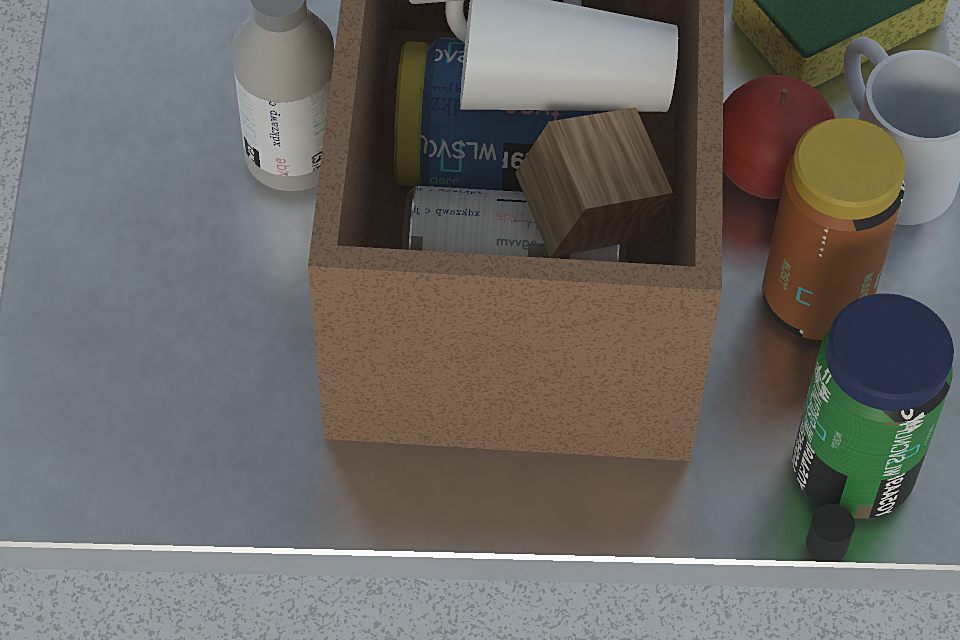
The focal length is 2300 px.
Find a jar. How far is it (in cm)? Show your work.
Pixel: (873, 404)
Endpoints: (811, 382), (935, 426)
Span in pixels = sqrt((935 - 811)^2 + (426 - 382)^2) = 132 px
True span: about 6.6 cm
Distance from the camera = focal length * true span / span in pixels = 2300 * 6.6 / 132 = 115.0 cm
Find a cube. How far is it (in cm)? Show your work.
Pixel: (593, 181)
Endpoints: (529, 207), (655, 155)
Span in pixels = sqrt((655 - 529)^2 + (207 - 155)^2) = 136 px
True span: about 7.4 cm
Distance from the camera = focal length * true span / span in pixels = 2300 * 7.4 / 136 = 125.1 cm
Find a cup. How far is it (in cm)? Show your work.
Pixel: (565, 58)
Endpoints: (464, 54), (676, 56)
Span in pixels = sqrt((676 - 464)^2 + (56 - 54)^2) = 212 px
True span: about 11.2 cm
Distance from the camera = focal length * true span / span in pixels = 2300 * 11.2 / 212 = 121.5 cm
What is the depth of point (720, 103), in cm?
116.7
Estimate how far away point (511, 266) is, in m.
1.113
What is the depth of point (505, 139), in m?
1.272
